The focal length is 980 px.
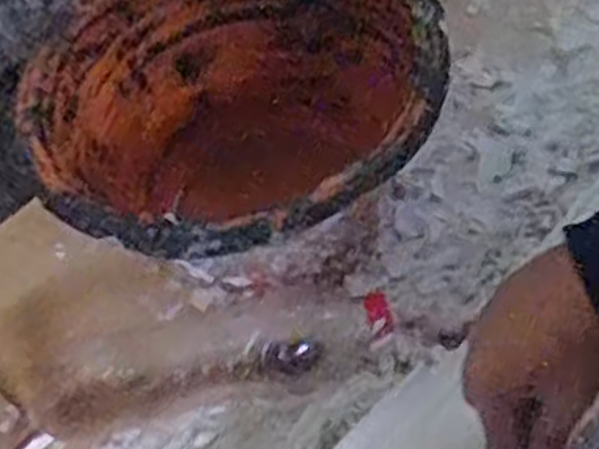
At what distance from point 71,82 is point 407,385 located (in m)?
0.29

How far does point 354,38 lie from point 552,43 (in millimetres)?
197

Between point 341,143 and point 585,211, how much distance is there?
17.7 cm

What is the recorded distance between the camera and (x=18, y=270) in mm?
731

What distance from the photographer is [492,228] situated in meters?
0.67

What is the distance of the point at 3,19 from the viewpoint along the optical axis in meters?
1.23

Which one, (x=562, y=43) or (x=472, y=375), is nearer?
(x=472, y=375)

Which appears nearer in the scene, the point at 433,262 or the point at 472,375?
the point at 472,375

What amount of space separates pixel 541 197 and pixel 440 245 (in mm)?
78

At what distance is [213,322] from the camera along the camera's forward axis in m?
0.68

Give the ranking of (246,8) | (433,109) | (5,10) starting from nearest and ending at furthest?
(433,109)
(246,8)
(5,10)

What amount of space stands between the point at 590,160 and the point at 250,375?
0.28 m

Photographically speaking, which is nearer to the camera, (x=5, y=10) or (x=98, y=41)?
(x=98, y=41)

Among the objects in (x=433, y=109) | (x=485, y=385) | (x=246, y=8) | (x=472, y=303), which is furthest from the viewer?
(x=246, y=8)

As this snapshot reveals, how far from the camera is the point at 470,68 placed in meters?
0.77

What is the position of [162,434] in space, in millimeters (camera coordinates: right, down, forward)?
(-87, 134, 639)

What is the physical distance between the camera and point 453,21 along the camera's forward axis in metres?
0.80

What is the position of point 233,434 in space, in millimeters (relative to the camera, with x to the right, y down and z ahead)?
(-41, 133, 629)

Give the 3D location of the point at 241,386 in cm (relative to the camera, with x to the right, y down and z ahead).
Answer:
(-3.7, 10.4, 63.8)

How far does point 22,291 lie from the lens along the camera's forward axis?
2.378 ft

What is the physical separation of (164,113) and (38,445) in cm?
23.7

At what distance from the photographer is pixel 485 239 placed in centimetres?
67.0

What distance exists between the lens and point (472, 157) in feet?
2.37
